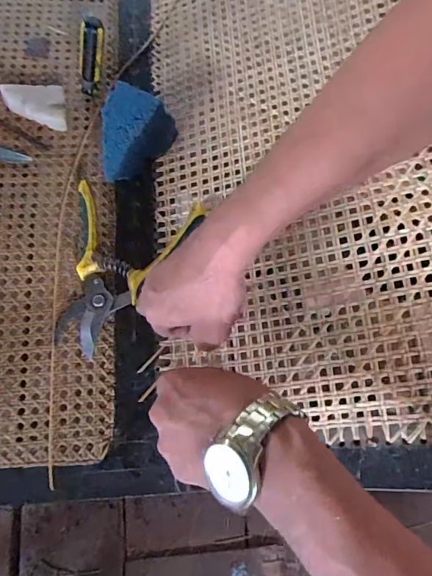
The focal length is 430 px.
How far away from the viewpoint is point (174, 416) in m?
0.304

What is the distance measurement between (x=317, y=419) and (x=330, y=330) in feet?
0.256

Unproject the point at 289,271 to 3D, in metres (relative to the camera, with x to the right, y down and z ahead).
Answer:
(0.070, -0.016, 0.406)

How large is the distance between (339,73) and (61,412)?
364 mm

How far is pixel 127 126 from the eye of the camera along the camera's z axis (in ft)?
1.473

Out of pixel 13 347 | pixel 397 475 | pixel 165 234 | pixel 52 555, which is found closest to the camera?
pixel 397 475

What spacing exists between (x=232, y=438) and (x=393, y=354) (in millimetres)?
162

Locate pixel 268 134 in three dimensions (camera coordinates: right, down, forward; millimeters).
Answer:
(55, -161, 449)

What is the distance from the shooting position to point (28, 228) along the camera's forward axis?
0.457m

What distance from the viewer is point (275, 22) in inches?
18.96

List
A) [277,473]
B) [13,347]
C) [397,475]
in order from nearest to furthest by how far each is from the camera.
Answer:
[277,473] < [397,475] < [13,347]

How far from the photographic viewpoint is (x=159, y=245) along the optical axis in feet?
1.533

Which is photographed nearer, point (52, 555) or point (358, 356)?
point (358, 356)

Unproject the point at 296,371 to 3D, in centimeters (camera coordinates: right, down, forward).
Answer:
(7.3, 7.5, 38.5)

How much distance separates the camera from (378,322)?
361 millimetres

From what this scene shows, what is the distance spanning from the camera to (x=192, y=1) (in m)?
0.550

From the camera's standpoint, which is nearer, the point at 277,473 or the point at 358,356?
the point at 277,473

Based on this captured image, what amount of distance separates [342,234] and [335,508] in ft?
0.784

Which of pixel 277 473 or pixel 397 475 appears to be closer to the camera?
pixel 277 473

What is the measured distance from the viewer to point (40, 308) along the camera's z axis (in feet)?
1.416

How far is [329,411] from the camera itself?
366 millimetres

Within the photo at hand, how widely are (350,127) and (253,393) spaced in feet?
0.599

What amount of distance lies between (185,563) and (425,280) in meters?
1.021
